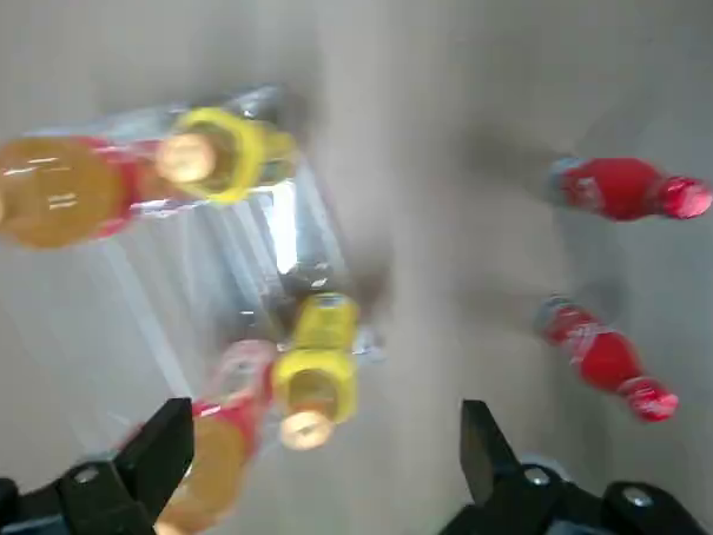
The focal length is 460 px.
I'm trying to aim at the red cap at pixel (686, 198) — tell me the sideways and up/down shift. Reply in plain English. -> Shift it 225 mm to the right and 72 mm up.
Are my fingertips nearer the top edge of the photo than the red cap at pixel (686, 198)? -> No.
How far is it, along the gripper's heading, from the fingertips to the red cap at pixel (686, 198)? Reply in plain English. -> About 157 mm.
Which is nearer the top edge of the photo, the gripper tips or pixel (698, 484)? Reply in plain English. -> The gripper tips are nearer the top of the photo than pixel (698, 484).
